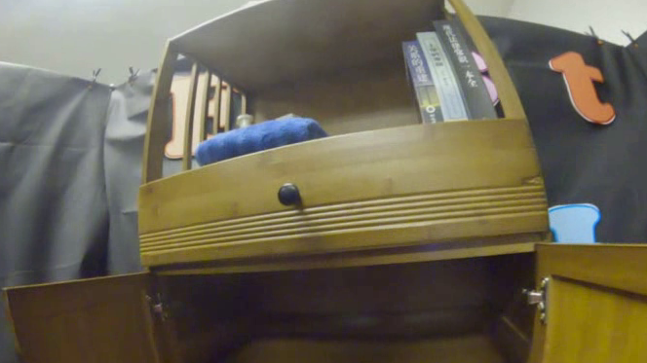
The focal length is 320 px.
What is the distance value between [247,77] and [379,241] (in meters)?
0.680

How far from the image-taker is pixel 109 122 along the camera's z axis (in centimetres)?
90.6

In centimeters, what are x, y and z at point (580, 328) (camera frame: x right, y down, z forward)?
(21.1, 11.6, 16.1)

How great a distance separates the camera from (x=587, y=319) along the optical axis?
0.503 ft

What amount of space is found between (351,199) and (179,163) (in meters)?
0.672

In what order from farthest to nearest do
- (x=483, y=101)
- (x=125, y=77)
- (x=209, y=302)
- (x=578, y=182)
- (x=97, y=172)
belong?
(x=125, y=77) → (x=97, y=172) → (x=578, y=182) → (x=209, y=302) → (x=483, y=101)

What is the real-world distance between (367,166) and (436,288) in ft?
1.329

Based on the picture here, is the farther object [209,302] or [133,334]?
[209,302]

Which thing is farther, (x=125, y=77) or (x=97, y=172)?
(x=125, y=77)

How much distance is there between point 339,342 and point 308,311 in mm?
141

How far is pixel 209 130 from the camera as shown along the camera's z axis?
74.9 centimetres

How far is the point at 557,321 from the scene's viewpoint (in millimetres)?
201

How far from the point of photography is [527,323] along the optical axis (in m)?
0.288

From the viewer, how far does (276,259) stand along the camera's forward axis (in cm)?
33.3

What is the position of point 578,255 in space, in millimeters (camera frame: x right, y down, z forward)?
(200, 50, 179)

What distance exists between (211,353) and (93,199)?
2.252ft

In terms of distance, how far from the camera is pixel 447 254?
0.281 metres

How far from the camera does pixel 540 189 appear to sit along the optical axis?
262 millimetres

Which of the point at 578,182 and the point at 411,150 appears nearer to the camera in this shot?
the point at 411,150

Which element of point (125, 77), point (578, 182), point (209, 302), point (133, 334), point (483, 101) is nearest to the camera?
point (133, 334)

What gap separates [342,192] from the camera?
32.5cm

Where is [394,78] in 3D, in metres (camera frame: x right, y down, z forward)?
(0.170, -0.302, 0.736)

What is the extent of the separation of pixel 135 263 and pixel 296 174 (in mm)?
727
